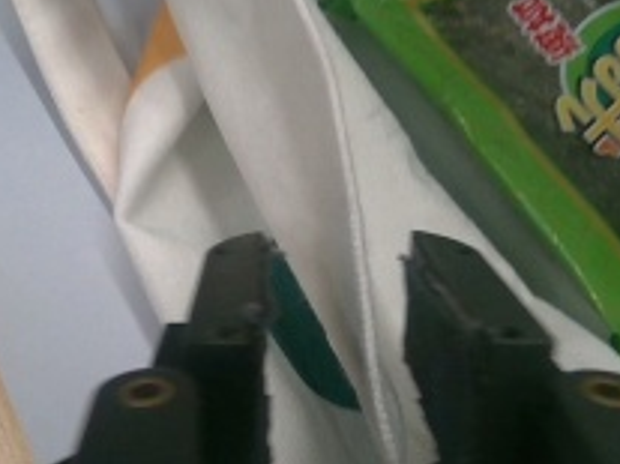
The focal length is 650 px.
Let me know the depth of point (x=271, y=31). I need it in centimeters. 11.5cm
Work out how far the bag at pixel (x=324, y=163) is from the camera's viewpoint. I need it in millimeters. 109mm
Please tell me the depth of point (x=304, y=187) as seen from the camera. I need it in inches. 4.6in
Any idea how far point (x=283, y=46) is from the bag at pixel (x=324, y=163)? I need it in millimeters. 22mm
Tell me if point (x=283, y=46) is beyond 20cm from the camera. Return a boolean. false
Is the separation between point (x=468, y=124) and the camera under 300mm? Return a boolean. true
